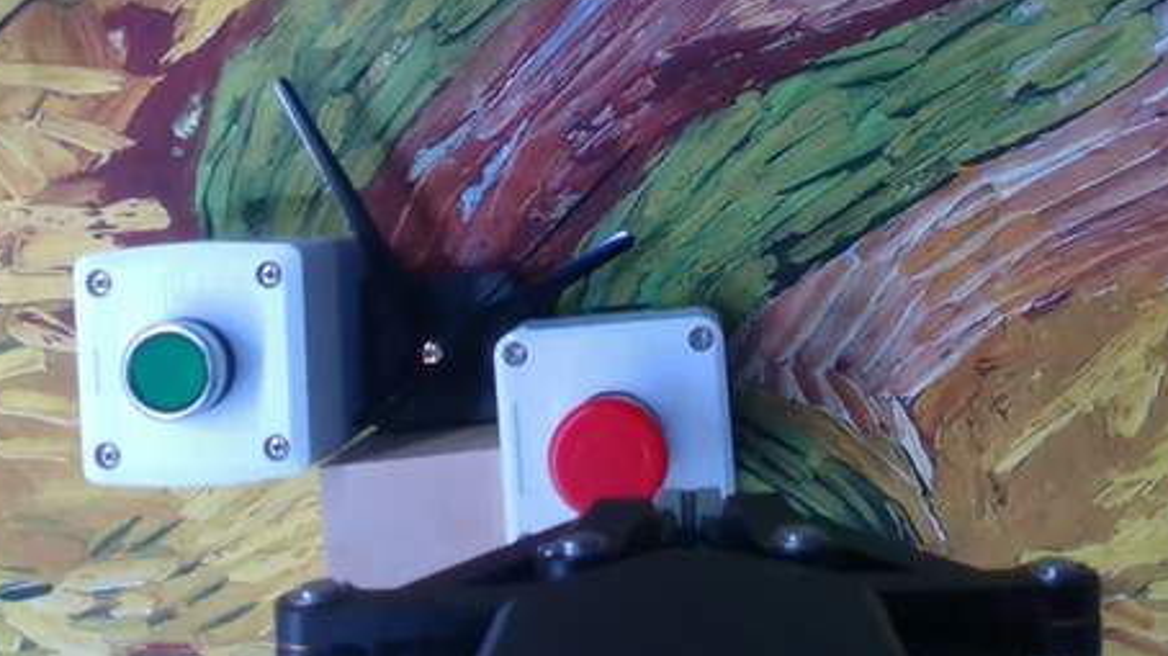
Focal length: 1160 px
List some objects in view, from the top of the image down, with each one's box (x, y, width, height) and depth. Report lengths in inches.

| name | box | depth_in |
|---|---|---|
| black plastic part | [275, 80, 358, 352] | 15.9 |
| brown cardboard box | [322, 424, 185, 165] | 14.6 |

